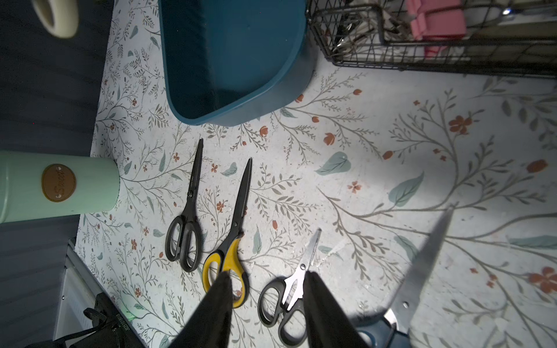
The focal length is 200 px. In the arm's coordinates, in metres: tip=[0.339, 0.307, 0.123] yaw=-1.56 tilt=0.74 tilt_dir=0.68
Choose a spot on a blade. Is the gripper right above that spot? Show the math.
Blade: pixel (407, 297)
Going straight down, the gripper lands at: (326, 236)
Offset right in the picture ≈ 0.064 m
Offset up in the picture ≈ -0.038 m
Picture right, in the arm's axes = (cos(yaw), sin(yaw)) = (cos(-1.56), sin(-1.56)) = (0.011, -1.000)
Picture up, in the arm's axes = (-sin(yaw), cos(yaw)) = (1.000, 0.011)
Move = offset right * picture right + offset up * picture up = 0.064 * (0.011, -1.000) + (-0.038) * (1.000, 0.011) = (-0.037, -0.064) m
Goal = tip + move = (0.339, 0.307) + (-0.037, -0.064) = (0.302, 0.243) m
Distance to move = sqrt((-0.037)^2 + (-0.064)^2) = 0.074 m
Lined up (within 0.02 m)? 0.074 >= 0.02, so no
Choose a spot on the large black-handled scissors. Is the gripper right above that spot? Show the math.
Large black-handled scissors: pixel (184, 224)
Going straight down, the gripper lands at: (326, 236)
Offset right in the picture ≈ -0.201 m
Offset up in the picture ≈ -0.005 m, after correcting for the viewing angle (in raw pixels, the point is above the landing spot)
Picture right, in the arm's axes = (cos(yaw), sin(yaw)) = (cos(-1.56), sin(-1.56)) = (0.011, -1.000)
Picture up, in the arm's axes = (-sin(yaw), cos(yaw)) = (1.000, 0.011)
Move = offset right * picture right + offset up * picture up = -0.201 * (0.011, -1.000) + (-0.005) * (1.000, 0.011) = (-0.007, 0.201) m
Goal = tip + move = (0.339, 0.307) + (-0.007, 0.201) = (0.332, 0.508) m
Distance to move = sqrt((-0.007)^2 + 0.201^2) = 0.201 m
Lined up (within 0.02 m)? 0.201 >= 0.02, so no
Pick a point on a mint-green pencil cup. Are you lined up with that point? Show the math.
Mint-green pencil cup: pixel (49, 185)
Going straight down, the gripper lands at: (326, 236)
Offset right in the picture ≈ -0.402 m
Offset up in the picture ≈ 0.044 m
Picture right, in the arm's axes = (cos(yaw), sin(yaw)) = (cos(-1.56), sin(-1.56)) = (0.011, -1.000)
Picture up, in the arm's axes = (-sin(yaw), cos(yaw)) = (1.000, 0.011)
Move = offset right * picture right + offset up * picture up = -0.402 * (0.011, -1.000) + 0.044 * (1.000, 0.011) = (0.040, 0.402) m
Goal = tip + move = (0.339, 0.307) + (0.040, 0.402) = (0.379, 0.709) m
Distance to move = sqrt(0.040^2 + 0.402^2) = 0.404 m
Lined up (within 0.02 m)? 0.404 >= 0.02, so no
